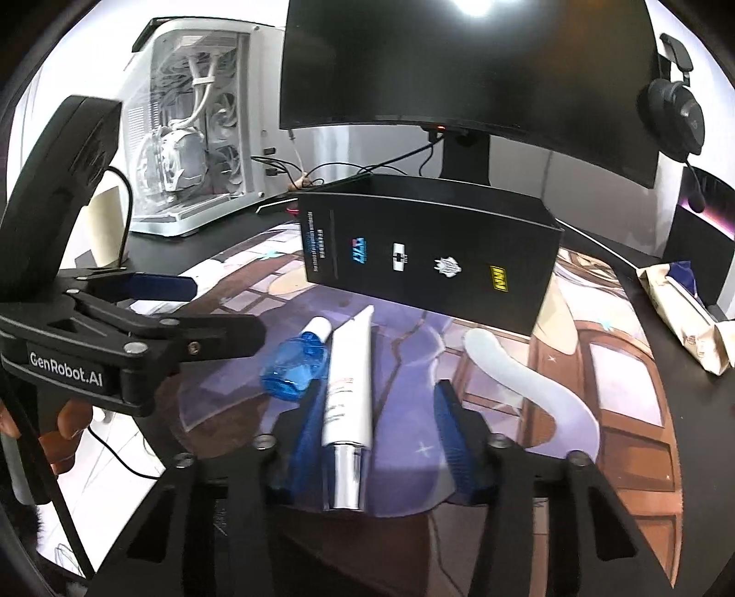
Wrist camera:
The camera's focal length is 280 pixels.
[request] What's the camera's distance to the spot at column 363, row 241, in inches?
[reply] 7.1
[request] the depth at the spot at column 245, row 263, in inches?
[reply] 10.2
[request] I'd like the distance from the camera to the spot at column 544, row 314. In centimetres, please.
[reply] 18.6
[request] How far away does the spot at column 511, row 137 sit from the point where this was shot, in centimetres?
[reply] 27.5
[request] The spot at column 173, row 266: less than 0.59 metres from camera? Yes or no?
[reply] yes
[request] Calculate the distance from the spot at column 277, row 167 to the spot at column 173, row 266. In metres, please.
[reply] 0.308
